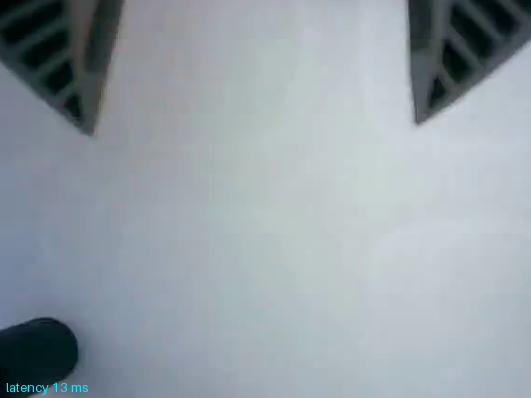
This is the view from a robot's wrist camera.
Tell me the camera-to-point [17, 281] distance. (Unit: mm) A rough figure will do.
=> That's 206 millimeters.
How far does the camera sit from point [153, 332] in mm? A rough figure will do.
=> Point [153, 332] sits about 218 millimeters away.
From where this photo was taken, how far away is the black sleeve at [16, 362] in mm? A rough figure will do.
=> Depth: 183 millimeters.
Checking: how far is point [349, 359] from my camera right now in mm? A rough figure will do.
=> Maybe 237 millimeters.
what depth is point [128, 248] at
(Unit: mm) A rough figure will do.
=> I'd estimate 214 millimeters.
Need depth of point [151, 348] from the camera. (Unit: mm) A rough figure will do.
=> It's roughly 218 millimeters from the lens.
